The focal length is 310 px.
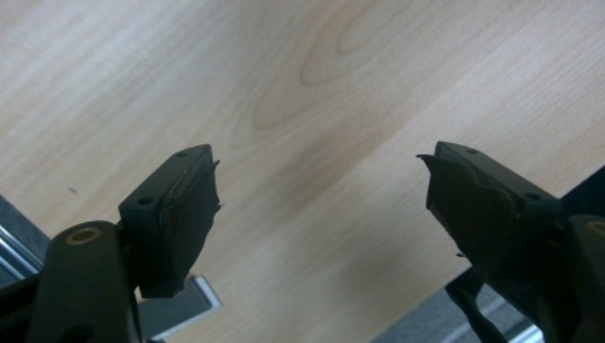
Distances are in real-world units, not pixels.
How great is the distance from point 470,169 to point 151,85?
0.446 ft

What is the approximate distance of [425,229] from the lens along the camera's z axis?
0.16 meters

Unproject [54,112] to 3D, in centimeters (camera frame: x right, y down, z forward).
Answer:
(-11.7, -2.8, 14.4)

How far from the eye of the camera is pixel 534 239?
71mm

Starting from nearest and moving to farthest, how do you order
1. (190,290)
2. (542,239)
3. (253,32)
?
1. (542,239)
2. (253,32)
3. (190,290)

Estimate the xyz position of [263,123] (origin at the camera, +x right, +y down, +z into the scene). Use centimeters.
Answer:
(-1.9, -2.3, 14.8)

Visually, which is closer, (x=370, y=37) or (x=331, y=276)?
(x=370, y=37)

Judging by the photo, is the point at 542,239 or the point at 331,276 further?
the point at 331,276

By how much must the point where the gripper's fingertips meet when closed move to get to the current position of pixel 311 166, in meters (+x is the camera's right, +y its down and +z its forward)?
(0.000, 0.002, 0.045)

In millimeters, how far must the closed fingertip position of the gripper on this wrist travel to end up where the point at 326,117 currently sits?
46

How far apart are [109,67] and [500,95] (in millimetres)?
184

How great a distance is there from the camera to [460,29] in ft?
0.47

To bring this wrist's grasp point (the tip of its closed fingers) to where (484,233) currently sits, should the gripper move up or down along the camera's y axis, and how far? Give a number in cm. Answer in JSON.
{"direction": "down", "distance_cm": 2.1}

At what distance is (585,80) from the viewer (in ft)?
0.48

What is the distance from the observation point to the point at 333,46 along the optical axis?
0.14 metres

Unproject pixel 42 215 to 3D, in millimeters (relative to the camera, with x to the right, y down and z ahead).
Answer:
(-130, 22, 154)

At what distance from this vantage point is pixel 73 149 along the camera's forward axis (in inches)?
5.83

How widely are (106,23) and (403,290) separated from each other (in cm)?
19.5

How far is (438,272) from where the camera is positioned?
0.17m

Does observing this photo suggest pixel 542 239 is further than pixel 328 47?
No

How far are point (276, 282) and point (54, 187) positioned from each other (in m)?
0.12

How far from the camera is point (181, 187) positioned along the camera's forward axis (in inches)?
3.22

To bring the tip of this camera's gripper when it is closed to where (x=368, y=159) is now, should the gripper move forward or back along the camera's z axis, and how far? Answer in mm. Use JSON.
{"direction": "forward", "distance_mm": 45}

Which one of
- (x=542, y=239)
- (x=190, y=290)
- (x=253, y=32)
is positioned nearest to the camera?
(x=542, y=239)

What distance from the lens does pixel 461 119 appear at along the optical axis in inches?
5.90

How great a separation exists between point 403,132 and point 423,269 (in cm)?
7.4

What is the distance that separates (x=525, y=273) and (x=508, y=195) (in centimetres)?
2.1
